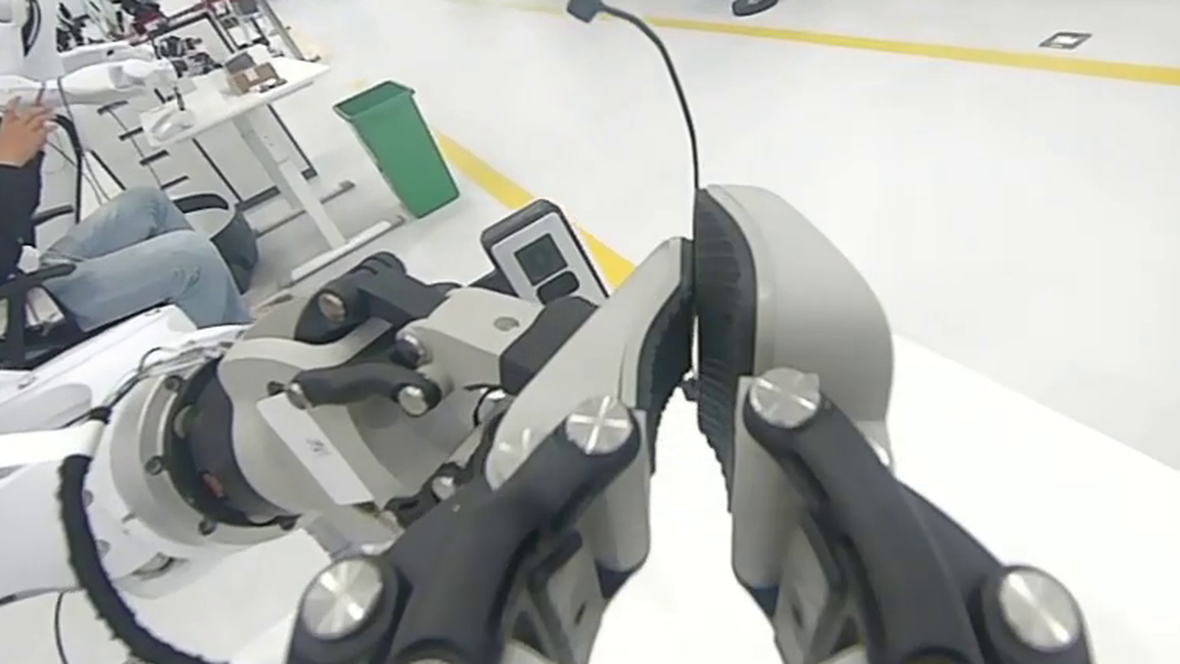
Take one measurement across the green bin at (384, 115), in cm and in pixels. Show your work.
Real span ≈ 49.2 cm
Edge pixels: (366, 90), (446, 203)
Apparent span = √((446 - 366)² + (203 - 90)²) = 138 px
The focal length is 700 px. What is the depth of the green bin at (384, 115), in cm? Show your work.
Distance from the camera = focal length × real span / apparent span = 700 × 49.2 / 138 = 249.6 cm
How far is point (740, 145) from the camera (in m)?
2.374
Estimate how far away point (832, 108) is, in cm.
240.4
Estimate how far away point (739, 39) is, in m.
3.264
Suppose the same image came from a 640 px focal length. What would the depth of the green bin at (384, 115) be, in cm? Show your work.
Distance from the camera = focal length × real span / apparent span = 640 × 49.2 / 138 = 228.2 cm
